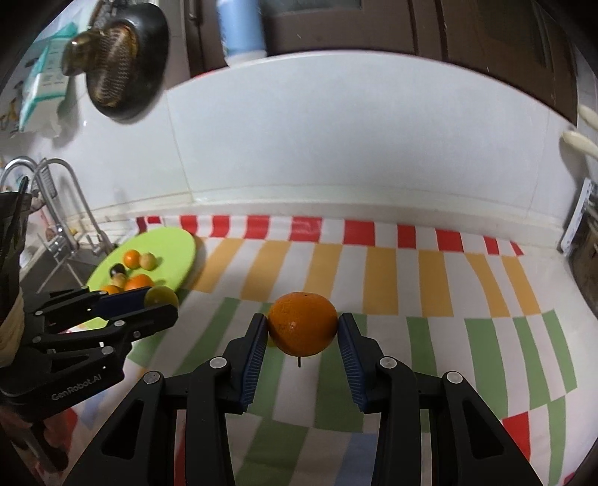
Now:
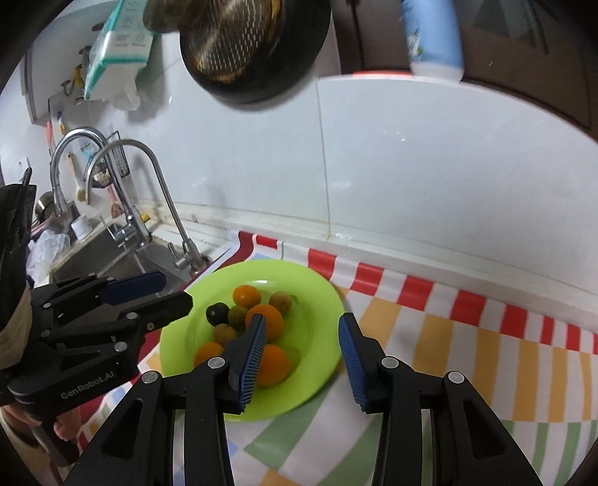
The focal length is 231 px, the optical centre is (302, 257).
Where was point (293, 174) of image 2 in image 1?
[161, 162]
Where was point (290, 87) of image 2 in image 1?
[151, 101]
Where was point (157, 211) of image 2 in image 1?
[81, 222]
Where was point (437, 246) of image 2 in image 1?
[266, 186]
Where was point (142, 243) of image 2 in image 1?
[72, 251]
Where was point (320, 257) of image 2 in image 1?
[187, 219]
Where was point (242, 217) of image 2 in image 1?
[137, 207]
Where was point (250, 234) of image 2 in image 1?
[143, 217]
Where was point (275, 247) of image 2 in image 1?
[159, 222]
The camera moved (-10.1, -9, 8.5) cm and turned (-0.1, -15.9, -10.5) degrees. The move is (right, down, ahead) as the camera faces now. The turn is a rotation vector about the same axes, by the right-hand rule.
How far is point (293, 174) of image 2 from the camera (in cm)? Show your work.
Match in image 1: (161, 162)
Lens distortion: too large to triangulate
Depth ≈ 28.1 cm
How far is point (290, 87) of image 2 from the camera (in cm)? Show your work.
Match in image 1: (151, 101)
Lens distortion: too large to triangulate
Depth ≈ 20.4 cm
